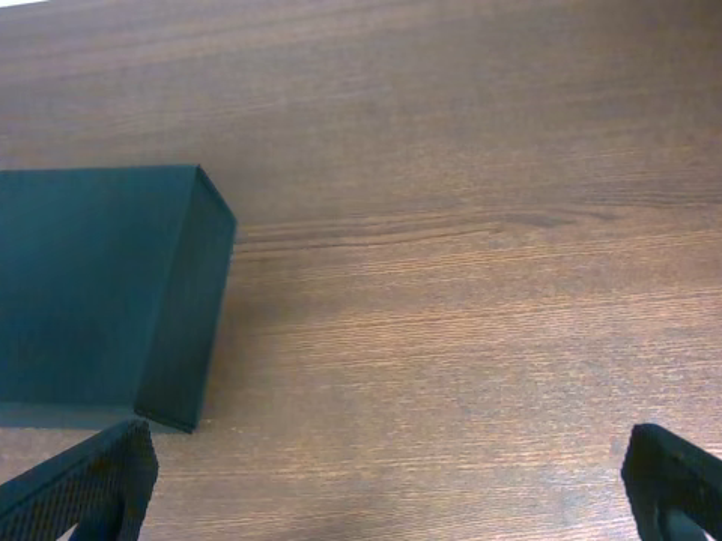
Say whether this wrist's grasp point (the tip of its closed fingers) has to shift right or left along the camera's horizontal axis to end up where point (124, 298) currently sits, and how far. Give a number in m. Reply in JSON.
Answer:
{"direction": "left", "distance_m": 0.160}

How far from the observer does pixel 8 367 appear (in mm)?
317

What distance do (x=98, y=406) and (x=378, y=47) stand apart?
43.3 cm

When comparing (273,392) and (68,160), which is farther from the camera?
(68,160)

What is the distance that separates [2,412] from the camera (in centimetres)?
32.5

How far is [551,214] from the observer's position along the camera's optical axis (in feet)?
1.327

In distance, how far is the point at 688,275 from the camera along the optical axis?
36.3cm

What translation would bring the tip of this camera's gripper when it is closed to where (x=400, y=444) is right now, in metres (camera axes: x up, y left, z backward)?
(-0.087, -0.023, -0.246)

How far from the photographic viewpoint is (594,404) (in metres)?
0.332

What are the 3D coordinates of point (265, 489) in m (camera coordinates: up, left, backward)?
(-0.151, 0.066, -0.341)

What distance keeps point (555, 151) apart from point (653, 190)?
3.50 inches

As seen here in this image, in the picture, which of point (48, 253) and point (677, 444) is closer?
point (677, 444)

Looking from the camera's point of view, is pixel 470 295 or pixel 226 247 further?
pixel 226 247

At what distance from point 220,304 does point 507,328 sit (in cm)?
23.1

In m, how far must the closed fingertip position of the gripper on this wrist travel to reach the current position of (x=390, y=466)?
0.261

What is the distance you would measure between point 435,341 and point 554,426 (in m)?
0.102

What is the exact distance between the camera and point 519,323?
0.366 metres

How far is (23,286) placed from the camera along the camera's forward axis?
34.3 centimetres

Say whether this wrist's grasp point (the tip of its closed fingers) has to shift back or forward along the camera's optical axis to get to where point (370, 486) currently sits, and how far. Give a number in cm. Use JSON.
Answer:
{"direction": "forward", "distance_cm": 23.6}

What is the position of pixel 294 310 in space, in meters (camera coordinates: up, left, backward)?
(-0.032, 0.053, -0.399)

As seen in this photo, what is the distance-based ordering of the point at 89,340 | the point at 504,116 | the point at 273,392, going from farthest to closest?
the point at 504,116
the point at 273,392
the point at 89,340

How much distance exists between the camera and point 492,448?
1.082ft

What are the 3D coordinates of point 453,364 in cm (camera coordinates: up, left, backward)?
(-7.0, -6.9, -36.0)

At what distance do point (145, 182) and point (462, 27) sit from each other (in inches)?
14.52

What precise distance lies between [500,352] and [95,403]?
0.884ft

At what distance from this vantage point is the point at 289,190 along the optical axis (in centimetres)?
45.5

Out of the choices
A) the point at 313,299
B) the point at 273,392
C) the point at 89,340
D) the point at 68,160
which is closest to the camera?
the point at 89,340
